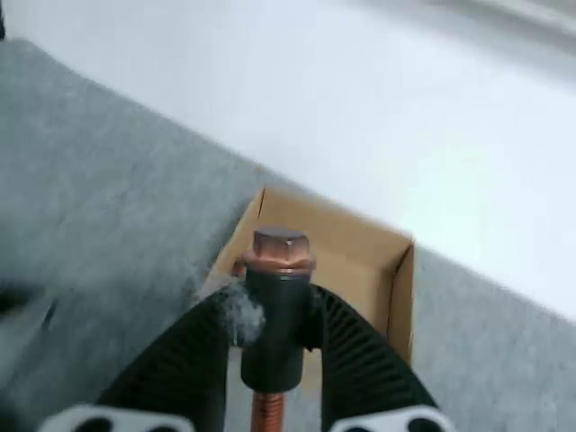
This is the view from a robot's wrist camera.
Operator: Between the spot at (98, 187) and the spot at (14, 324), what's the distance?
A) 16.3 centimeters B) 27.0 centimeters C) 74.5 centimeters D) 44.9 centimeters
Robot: A
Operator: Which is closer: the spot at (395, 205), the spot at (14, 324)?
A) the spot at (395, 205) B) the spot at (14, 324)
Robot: B
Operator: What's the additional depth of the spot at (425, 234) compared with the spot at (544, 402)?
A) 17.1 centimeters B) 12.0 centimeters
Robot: B
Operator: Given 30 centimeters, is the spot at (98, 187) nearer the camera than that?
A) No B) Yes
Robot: A
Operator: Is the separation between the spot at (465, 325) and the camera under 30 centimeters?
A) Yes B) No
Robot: B
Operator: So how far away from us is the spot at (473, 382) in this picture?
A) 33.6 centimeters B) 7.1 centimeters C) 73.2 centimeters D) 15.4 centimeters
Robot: A
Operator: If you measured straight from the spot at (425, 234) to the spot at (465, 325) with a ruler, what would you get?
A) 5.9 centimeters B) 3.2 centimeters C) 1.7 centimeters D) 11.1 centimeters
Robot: D
